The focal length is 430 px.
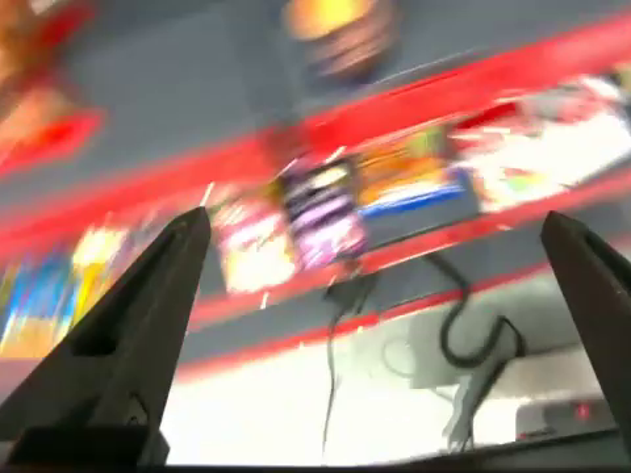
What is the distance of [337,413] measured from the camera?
1.10 meters

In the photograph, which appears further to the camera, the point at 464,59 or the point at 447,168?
the point at 447,168

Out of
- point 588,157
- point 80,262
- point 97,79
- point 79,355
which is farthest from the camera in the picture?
point 80,262

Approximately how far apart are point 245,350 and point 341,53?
0.92 metres

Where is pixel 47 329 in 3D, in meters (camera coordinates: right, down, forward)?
(-0.475, 0.166, 0.796)

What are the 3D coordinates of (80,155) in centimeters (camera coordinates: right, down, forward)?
(-19.3, -6.6, 37.1)

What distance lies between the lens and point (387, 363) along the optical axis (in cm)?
109.0

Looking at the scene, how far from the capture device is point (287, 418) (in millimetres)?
1121

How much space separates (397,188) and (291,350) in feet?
2.03

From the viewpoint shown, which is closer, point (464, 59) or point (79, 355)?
point (79, 355)

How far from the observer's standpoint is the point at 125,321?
9.0cm

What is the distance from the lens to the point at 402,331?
1094 millimetres

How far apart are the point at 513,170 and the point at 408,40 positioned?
42.3 centimetres

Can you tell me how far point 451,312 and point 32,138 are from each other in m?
0.95

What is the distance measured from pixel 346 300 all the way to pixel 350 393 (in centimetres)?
25.8

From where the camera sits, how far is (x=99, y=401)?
0.07 meters

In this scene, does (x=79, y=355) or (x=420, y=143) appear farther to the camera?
(x=420, y=143)

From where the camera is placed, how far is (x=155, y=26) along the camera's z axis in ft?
1.32

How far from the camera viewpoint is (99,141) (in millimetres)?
371

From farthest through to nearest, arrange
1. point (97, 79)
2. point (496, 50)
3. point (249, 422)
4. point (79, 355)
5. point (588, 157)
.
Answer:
point (249, 422) → point (588, 157) → point (97, 79) → point (496, 50) → point (79, 355)

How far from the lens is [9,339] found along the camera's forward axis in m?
0.81

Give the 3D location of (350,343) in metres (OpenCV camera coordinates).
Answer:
(0.093, 0.283, 1.115)

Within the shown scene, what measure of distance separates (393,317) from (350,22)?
2.935ft
